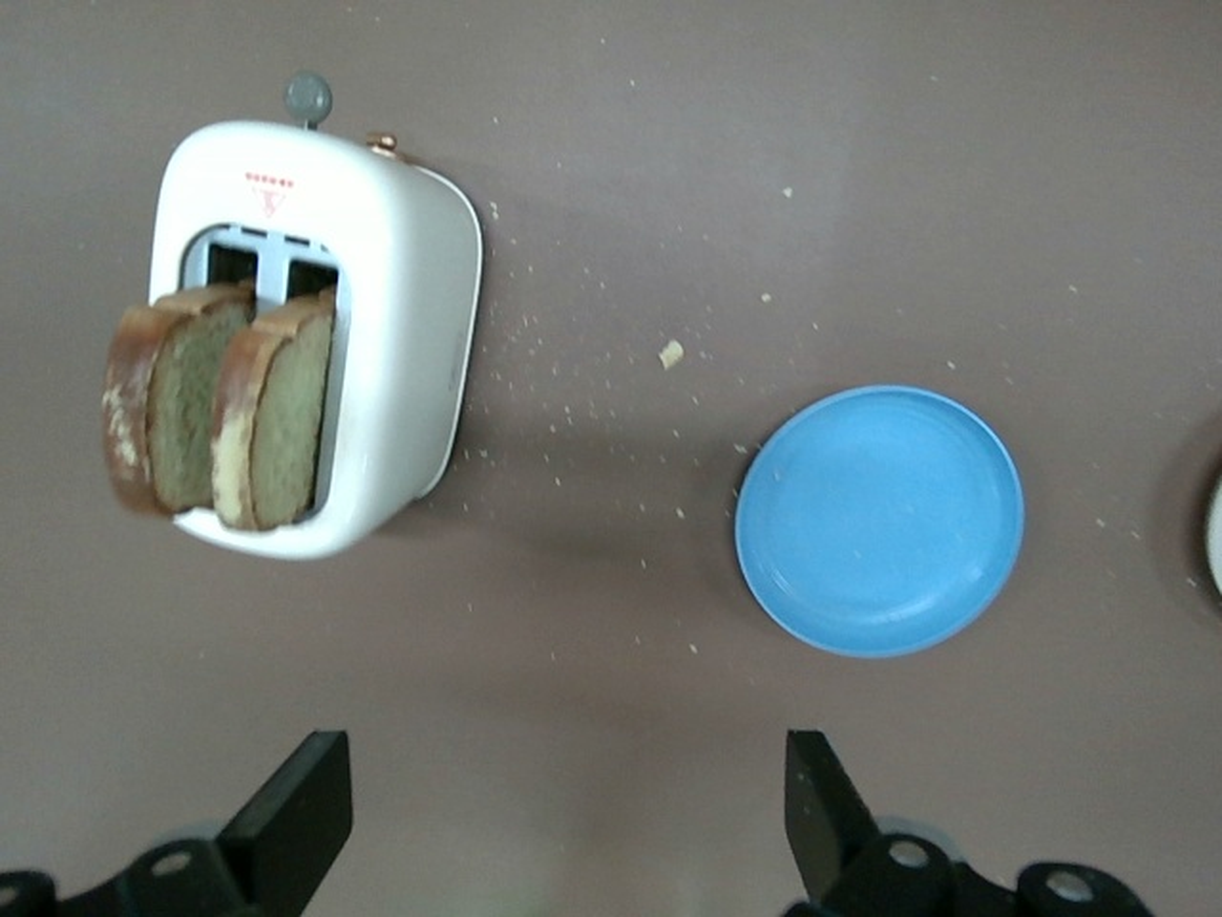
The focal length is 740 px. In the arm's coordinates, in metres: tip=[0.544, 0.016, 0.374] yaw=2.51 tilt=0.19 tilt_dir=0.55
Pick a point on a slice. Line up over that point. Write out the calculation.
Slice: pixel (167, 348)
Spot straight below the gripper: (641, 414)
Offset right in the picture ≈ -0.193 m
Offset up in the picture ≈ 0.073 m
Picture right, in the arm's axes = (cos(yaw), sin(yaw)) = (cos(2.51), sin(2.51)) = (-0.807, 0.590)
Picture up, in the arm's axes = (-sin(yaw), cos(yaw)) = (-0.590, -0.807)
Move = offset right × picture right + offset up × picture up = -0.193 × (-0.807, 0.590) + 0.073 × (-0.590, -0.807) = (0.113, -0.173) m
Goal = tip + move = (0.544, 0.016) + (0.113, -0.173) = (0.657, -0.157) m
Length of the move = √(0.113² + (-0.173)²) = 0.207 m
Lined up before moving (within 0.02 m)? 0.207 ≥ 0.02, so no
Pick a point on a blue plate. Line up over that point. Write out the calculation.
Blue plate: pixel (881, 505)
Spot straight below the gripper: (641, 414)
Offset right in the picture ≈ 0.173 m
Offset up in the picture ≈ -0.065 m
Picture right, in the arm's axes = (cos(yaw), sin(yaw)) = (cos(2.51), sin(2.51)) = (-0.807, 0.590)
Picture up, in the arm's axes = (-sin(yaw), cos(yaw)) = (-0.590, -0.807)
Move = offset right × picture right + offset up × picture up = 0.173 × (-0.807, 0.590) + (-0.065) × (-0.590, -0.807) = (-0.101, 0.155) m
Goal = tip + move = (0.544, 0.016) + (-0.101, 0.155) = (0.443, 0.171) m
Length of the move = √((-0.101)² + 0.155²) = 0.185 m
Lined up before moving (within 0.02 m)? 0.185 ≥ 0.02, so no
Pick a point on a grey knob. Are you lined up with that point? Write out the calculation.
Grey knob: pixel (308, 94)
Spot straight below the gripper: (641, 414)
Offset right in the picture ≈ -0.156 m
Offset up in the picture ≈ 0.188 m
Picture right, in the arm's axes = (cos(yaw), sin(yaw)) = (cos(2.51), sin(2.51)) = (-0.807, 0.590)
Picture up, in the arm's axes = (-sin(yaw), cos(yaw)) = (-0.590, -0.807)
Move = offset right × picture right + offset up × picture up = -0.156 × (-0.807, 0.590) + 0.188 × (-0.590, -0.807) = (0.015, -0.244) m
Goal = tip + move = (0.544, 0.016) + (0.015, -0.244) = (0.559, -0.228) m
Length of the move = √(0.015² + (-0.244)²) = 0.244 m
Lined up (within 0.02 m)? 0.244 ≥ 0.02, so no
